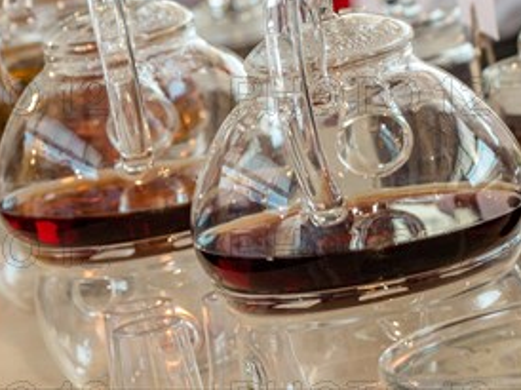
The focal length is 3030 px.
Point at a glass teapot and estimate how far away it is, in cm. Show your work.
Pixel: (352, 164)
Opposite edges: (250, 73), (478, 271)
Apparent size = √((478 − 250)² + (271 − 73)²) = 302 px
True size ≈ 14.0 cm
Distance = focal length × true size ÷ apparent size = 3030 × 14.0 ÷ 302 = 140.5 cm
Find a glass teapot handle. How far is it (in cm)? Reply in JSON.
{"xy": [293, 75], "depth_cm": 140.4}
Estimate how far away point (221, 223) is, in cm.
143.4
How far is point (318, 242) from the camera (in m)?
1.396
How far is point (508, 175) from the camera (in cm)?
142.0
